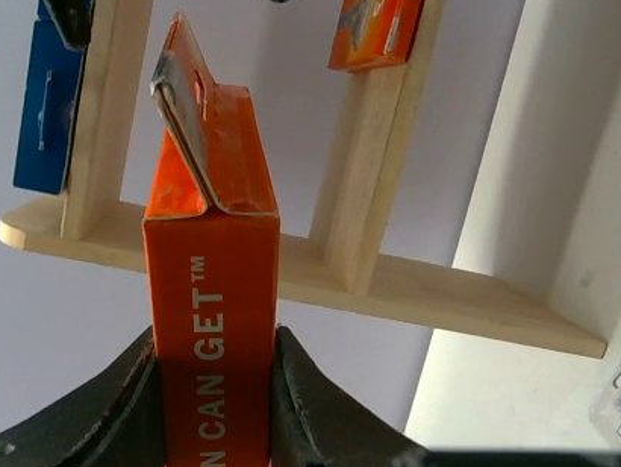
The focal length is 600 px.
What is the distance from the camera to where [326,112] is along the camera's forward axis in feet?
2.358

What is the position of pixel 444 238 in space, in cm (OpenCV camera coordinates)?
(16.9, 0.8, 78.5)

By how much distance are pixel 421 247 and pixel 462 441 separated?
0.797ft

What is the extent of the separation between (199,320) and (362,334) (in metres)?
0.688

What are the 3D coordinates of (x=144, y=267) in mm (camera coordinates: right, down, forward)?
(-117, 24, 410)

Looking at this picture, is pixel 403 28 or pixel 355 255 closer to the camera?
pixel 403 28

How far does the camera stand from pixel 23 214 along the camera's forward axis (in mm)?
428

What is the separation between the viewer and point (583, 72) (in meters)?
0.600

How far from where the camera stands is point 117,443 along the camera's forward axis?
0.077m

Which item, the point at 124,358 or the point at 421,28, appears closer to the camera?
the point at 124,358

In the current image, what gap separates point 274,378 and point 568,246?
0.520 m

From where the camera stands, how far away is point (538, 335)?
477 millimetres

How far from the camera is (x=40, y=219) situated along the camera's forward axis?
16.80 inches

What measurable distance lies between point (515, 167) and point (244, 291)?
0.621 metres

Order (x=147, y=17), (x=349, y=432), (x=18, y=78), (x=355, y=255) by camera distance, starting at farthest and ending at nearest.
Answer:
(x=18, y=78)
(x=147, y=17)
(x=355, y=255)
(x=349, y=432)

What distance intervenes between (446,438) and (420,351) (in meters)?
0.133

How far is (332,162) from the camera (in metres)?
0.589

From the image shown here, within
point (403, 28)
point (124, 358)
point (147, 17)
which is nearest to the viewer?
point (124, 358)

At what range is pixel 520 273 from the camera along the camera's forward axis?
2.071 feet

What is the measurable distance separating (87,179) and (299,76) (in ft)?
1.206

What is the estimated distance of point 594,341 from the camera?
48.9 centimetres

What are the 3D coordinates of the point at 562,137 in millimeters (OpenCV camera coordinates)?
(243, -93, 612)

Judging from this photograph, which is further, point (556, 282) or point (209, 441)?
point (556, 282)
